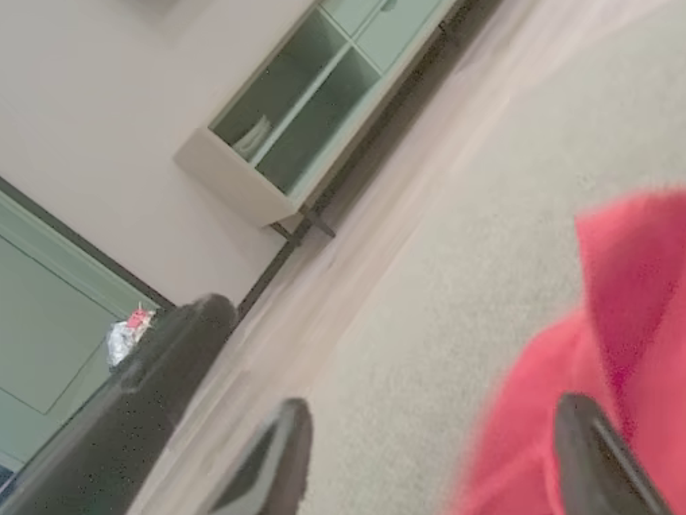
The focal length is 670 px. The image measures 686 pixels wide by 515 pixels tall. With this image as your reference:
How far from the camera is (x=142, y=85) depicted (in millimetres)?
2463

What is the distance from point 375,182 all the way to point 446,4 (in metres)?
0.70

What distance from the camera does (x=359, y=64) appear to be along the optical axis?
7.682 ft

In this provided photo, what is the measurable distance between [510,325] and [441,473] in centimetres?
7.0

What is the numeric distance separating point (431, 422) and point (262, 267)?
237.3 cm

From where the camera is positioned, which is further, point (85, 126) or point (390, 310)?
point (85, 126)

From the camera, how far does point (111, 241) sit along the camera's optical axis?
2.46 metres

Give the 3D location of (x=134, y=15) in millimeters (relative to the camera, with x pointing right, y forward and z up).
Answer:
(-683, 2447, 791)

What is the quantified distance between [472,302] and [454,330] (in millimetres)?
17

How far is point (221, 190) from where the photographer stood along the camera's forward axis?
2.49m

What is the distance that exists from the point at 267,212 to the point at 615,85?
6.911 ft

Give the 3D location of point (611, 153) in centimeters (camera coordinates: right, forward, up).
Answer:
(12.7, 31.3, 5.0)

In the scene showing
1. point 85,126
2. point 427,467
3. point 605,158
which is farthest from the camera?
point 85,126

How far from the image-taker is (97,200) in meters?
2.44

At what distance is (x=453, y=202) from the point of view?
18.29 inches

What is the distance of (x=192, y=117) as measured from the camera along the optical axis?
2.52 meters

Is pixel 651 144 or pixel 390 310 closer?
pixel 651 144

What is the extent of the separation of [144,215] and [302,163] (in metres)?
0.59

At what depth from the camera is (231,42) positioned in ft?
8.40

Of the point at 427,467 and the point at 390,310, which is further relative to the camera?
the point at 390,310

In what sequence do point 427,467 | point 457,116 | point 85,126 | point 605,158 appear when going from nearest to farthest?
point 427,467, point 605,158, point 457,116, point 85,126

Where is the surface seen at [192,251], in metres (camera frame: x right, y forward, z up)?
(-0.545, 2.548, 0.013)

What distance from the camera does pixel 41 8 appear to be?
2345 mm
